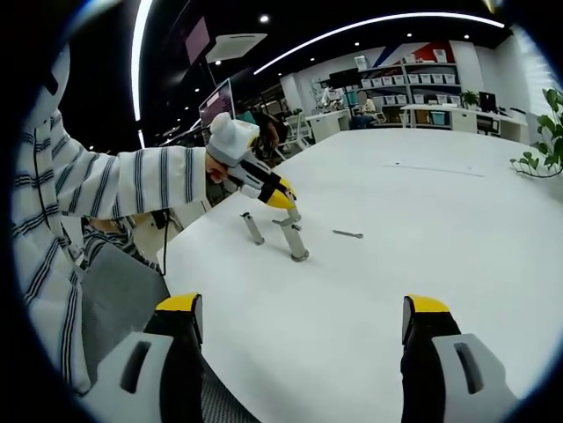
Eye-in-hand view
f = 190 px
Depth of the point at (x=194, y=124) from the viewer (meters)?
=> 4.704 meters
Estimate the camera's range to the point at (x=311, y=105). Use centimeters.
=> 529.7 centimeters
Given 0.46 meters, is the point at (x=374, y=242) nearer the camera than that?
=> yes
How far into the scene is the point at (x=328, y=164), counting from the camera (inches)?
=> 23.5 inches
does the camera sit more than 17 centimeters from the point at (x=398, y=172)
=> yes
